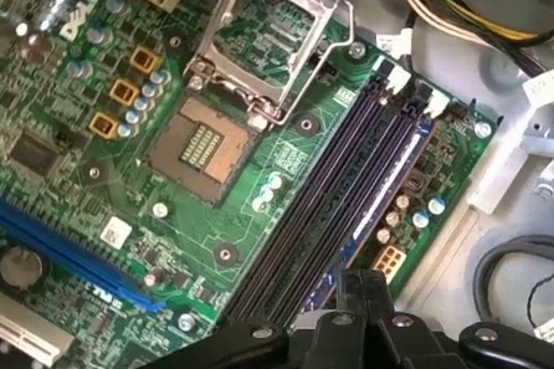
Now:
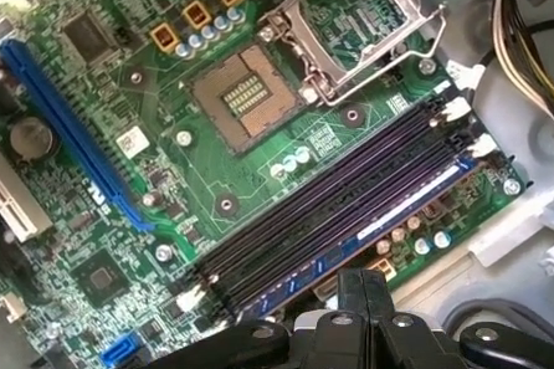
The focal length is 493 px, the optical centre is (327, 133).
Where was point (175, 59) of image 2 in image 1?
[123, 140]
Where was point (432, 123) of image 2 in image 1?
[383, 101]
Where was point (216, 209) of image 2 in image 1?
[218, 262]
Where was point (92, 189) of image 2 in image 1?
[97, 291]
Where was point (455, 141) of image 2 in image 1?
[408, 110]
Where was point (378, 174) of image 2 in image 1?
[353, 169]
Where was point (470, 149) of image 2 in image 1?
[426, 112]
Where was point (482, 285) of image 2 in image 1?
[496, 231]
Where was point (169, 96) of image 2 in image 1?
[132, 176]
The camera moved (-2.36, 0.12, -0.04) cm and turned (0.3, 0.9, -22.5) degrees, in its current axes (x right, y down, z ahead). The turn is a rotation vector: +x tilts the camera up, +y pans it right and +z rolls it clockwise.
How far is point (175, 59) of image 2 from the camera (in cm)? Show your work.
In image 1: (123, 140)
Lens distortion: small
Corrected for the turn = (123, 140) rotated by (-0.3, -0.9, 22.5) degrees = (127, 62)
Disparity in x = 127 − 175 = -48 px
Pixels from centre = 127 − 327 = -200 px
Depth = (focal length × move right − pixels from centre × move ahead) ÷ disparity = (493 × (-2.36) − (-200) × (-0.04)) ÷ (-48) = (-1163.48 − 8) ÷ (-48) = -1171.48 ÷ (-48) = 24.4 cm
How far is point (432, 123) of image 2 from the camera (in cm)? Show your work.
In image 1: (383, 101)
Lens distortion: small
Corrected for the turn = (383, 101) rotated by (-0.3, -0.9, 22.5) degrees = (383, 126)
Disparity in x = 383 − 432 = -49 px
Pixels from centre = 383 − 327 = 56 px
Depth = (focal length × move right − pixels from centre × move ahead) ÷ disparity = (493 × (-2.36) − 56 × (-0.04)) ÷ (-49) = (-1163.48 − (-2.24)) ÷ (-49) = -1161.24 ÷ (-49) = 23.7 cm
